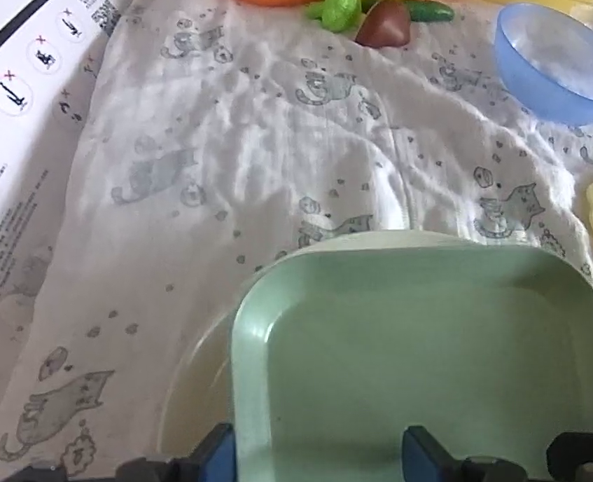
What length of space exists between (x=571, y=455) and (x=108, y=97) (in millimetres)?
314

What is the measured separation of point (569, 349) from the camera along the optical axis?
0.558 ft

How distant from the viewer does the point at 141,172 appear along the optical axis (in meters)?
0.273

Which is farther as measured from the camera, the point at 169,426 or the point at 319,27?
the point at 319,27

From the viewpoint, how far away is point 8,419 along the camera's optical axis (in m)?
0.191

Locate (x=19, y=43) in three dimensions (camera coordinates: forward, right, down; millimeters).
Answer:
(315, -197, -147)

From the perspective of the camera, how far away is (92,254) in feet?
0.788

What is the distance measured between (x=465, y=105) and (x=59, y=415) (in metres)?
0.279

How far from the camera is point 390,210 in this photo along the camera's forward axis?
254 millimetres

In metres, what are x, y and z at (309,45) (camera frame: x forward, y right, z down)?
(0.352, 0.008, -0.140)

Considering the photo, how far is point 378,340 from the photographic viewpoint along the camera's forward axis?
169 mm

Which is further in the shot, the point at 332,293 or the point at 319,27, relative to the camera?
the point at 319,27

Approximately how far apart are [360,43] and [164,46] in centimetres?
14.0

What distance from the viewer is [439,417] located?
0.157 m

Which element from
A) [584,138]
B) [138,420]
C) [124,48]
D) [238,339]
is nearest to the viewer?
[238,339]

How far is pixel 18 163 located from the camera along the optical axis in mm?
292

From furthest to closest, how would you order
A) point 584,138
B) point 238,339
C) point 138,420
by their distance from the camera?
point 584,138 → point 138,420 → point 238,339

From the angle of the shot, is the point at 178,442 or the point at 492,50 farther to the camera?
the point at 492,50

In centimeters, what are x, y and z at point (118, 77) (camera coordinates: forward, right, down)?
(32.8, -12.0, -11.4)

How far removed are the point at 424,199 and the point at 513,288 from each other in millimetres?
93

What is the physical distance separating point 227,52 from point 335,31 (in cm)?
8.1

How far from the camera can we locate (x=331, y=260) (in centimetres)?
17.2

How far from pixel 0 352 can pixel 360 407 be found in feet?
0.601
